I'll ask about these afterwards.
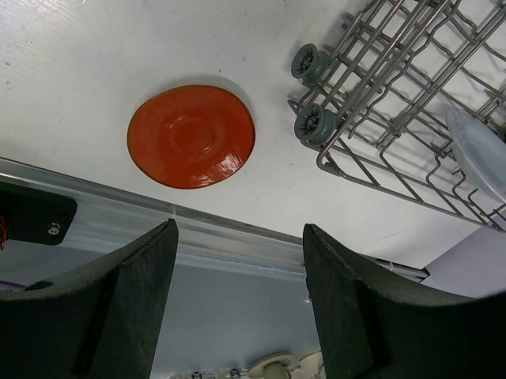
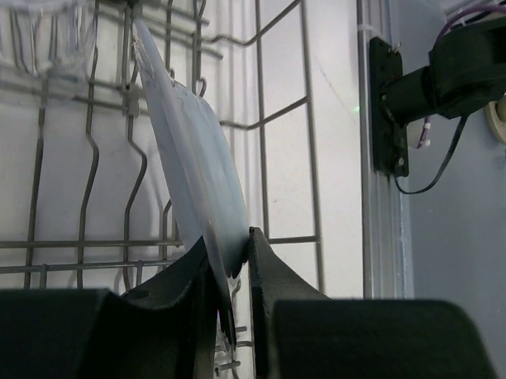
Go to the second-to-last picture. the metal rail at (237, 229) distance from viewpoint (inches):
17.2
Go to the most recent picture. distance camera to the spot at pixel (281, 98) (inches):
13.7
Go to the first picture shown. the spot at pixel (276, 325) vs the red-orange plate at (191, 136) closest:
red-orange plate at (191, 136)
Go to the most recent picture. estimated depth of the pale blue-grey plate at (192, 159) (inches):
4.0
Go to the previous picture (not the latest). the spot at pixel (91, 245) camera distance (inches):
14.8
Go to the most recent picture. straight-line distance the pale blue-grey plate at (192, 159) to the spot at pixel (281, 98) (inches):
10.5
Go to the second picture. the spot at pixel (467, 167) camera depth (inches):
23.7
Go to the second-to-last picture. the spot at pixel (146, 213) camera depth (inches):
14.5
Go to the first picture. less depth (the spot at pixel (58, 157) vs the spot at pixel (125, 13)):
spot at pixel (125, 13)
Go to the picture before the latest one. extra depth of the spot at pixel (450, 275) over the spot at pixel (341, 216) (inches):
9.9
